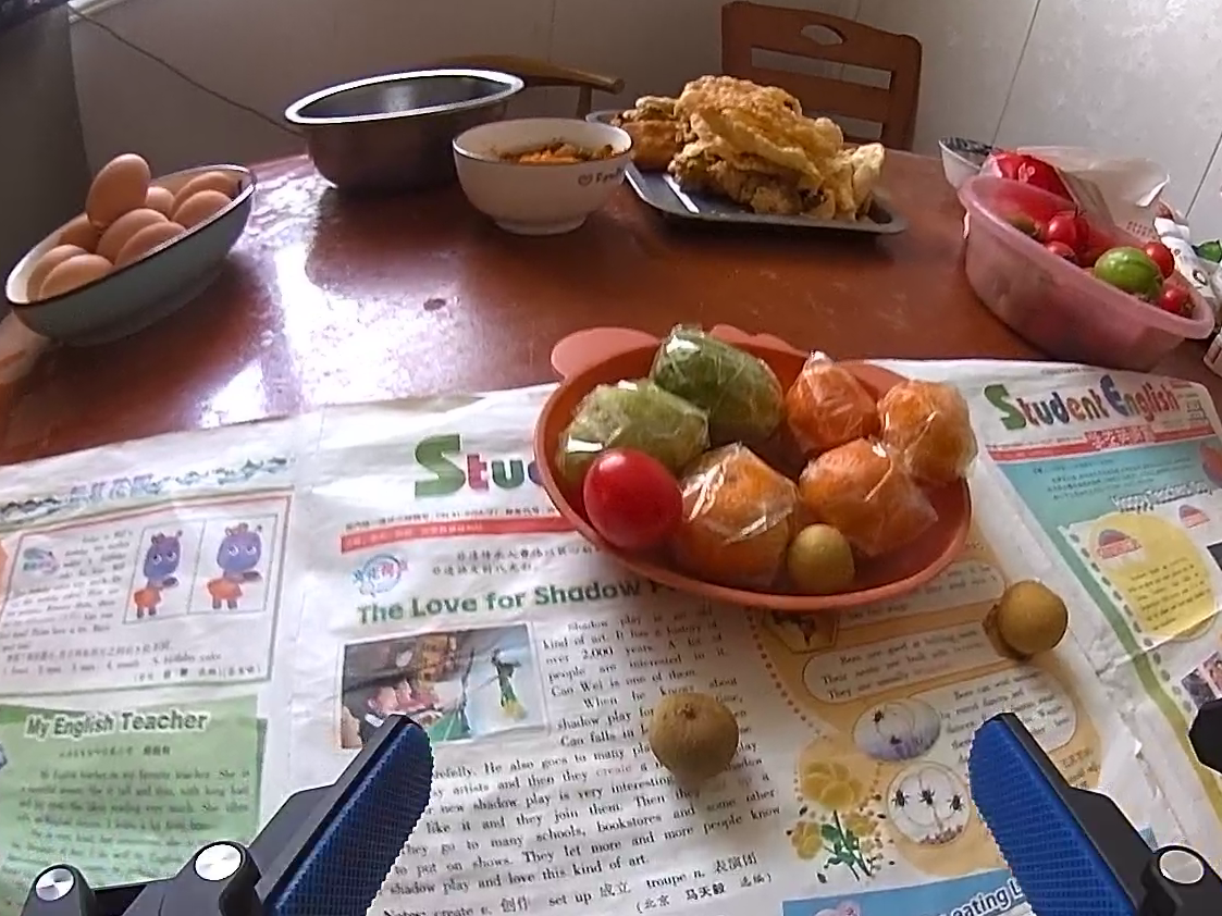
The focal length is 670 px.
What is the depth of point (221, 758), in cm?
15.2
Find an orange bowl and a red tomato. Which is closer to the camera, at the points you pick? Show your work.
Orange bowl: pixel (597, 356), depth ≈ 25.5 cm
Red tomato: pixel (633, 503), depth ≈ 18.4 cm
Compare the depths: 18.4 < 25.5
Answer: red tomato
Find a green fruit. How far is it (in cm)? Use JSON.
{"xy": [1123, 267], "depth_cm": 34.3}
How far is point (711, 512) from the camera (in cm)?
20.1
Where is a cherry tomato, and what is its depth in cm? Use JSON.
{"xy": [1063, 227], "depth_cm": 41.8}
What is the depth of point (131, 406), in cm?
23.8
